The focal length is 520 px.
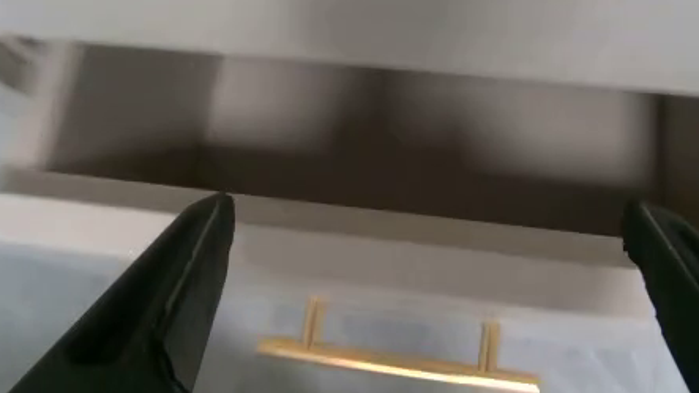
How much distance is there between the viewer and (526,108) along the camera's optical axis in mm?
344

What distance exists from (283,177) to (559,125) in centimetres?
19.2

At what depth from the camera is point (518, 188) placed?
0.330m

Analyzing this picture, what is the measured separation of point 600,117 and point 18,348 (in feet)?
2.438

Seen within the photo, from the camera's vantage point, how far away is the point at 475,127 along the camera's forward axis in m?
0.346

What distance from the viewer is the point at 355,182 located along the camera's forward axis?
0.358m

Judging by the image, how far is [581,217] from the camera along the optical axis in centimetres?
31.9

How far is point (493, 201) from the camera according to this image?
33.2 centimetres

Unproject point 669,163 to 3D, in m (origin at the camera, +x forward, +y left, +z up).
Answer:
(0.305, -0.200, 0.021)

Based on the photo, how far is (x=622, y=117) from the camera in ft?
1.067

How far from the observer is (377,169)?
35.5 centimetres

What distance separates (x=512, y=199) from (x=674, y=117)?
11.4 centimetres

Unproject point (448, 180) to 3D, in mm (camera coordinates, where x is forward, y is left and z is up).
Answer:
(342, -67, 10)

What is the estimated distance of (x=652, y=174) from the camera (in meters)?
0.313

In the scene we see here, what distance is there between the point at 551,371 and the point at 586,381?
41 mm

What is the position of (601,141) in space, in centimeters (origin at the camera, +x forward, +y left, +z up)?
(32.3, -16.4, 3.6)
